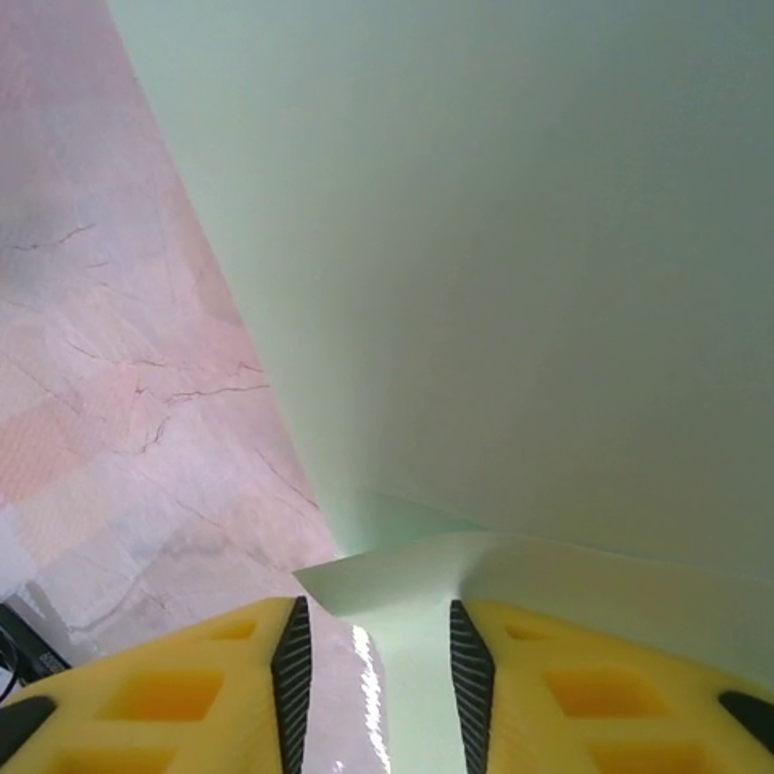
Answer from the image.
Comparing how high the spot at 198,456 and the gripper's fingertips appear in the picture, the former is higher.
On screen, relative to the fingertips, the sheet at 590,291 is higher.
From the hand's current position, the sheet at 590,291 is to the right.
